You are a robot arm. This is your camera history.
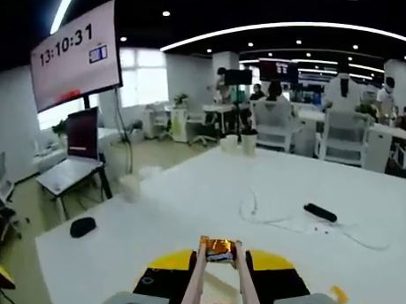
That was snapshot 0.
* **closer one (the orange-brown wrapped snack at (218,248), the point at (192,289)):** The point at (192,289).
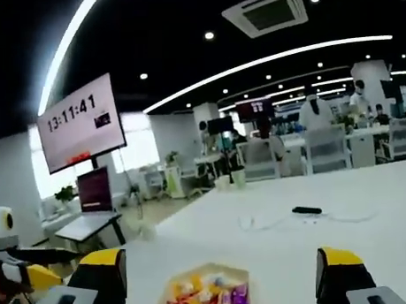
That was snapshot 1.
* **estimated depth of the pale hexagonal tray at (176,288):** 0.35 meters.
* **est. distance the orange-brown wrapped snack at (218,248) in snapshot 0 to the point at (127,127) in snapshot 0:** 5.02 meters.
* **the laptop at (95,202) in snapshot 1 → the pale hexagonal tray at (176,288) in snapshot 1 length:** 0.72 meters.
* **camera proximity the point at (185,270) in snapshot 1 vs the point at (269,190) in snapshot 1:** The point at (185,270) in snapshot 1.
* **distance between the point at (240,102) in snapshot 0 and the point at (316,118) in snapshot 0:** 1.98 meters.
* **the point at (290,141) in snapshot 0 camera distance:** 1.86 meters.
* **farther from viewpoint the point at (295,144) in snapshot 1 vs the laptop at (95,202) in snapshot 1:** The point at (295,144) in snapshot 1.
